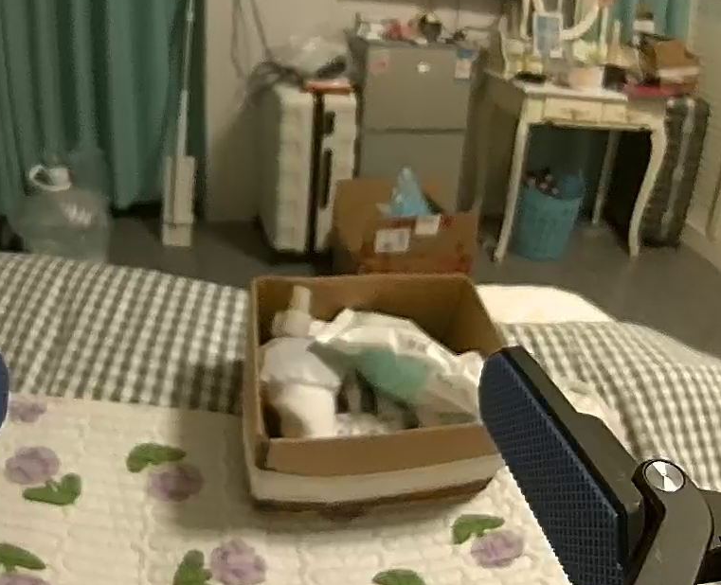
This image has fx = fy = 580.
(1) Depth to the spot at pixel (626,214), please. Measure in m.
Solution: 2.484
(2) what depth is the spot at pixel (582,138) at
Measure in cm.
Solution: 246.1
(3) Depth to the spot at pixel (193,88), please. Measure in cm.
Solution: 209.0
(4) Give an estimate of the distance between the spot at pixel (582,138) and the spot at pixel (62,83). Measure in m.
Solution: 2.251
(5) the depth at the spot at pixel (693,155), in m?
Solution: 2.260
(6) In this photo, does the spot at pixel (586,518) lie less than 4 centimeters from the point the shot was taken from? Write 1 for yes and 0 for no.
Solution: 0
